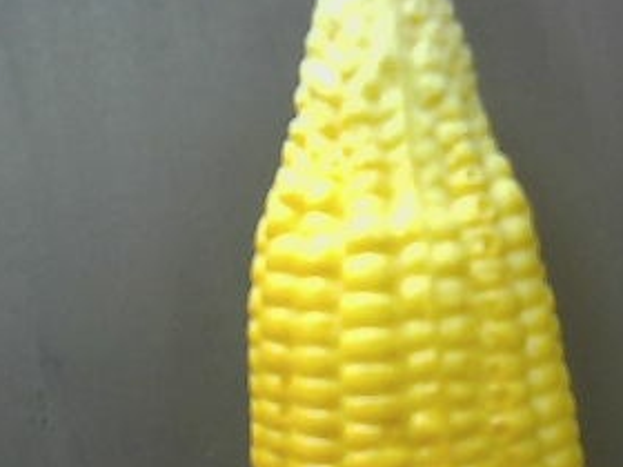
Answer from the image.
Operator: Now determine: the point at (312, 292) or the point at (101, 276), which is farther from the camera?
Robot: the point at (101, 276)
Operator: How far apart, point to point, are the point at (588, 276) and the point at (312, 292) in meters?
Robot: about 0.051 m
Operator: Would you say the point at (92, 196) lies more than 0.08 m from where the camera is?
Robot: yep
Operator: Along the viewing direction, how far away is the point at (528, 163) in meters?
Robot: about 0.153 m
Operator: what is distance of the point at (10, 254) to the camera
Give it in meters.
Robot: about 0.173 m
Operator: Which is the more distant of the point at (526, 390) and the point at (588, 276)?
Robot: the point at (588, 276)
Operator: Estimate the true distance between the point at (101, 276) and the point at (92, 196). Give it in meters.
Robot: about 0.013 m
